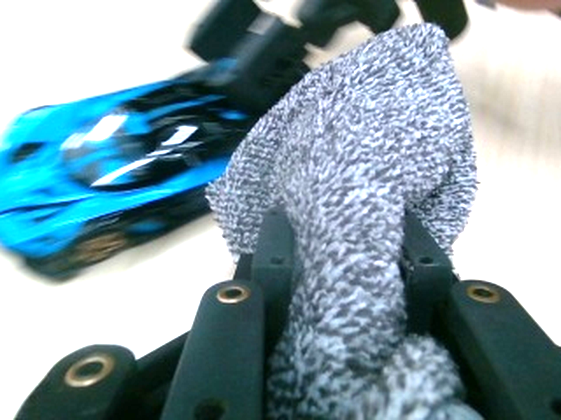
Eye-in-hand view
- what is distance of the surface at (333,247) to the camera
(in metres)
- 0.070 m.
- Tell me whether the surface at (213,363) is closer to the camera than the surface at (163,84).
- Yes.
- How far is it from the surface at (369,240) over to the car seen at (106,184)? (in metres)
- 0.115 m.
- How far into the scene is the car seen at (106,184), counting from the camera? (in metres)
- 0.148 m.
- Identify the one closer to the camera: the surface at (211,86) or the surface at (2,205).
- The surface at (2,205).
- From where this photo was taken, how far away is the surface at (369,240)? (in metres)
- 0.069 m.
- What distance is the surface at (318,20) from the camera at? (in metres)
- 0.143 m.
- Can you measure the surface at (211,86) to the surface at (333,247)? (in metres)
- 0.122 m.
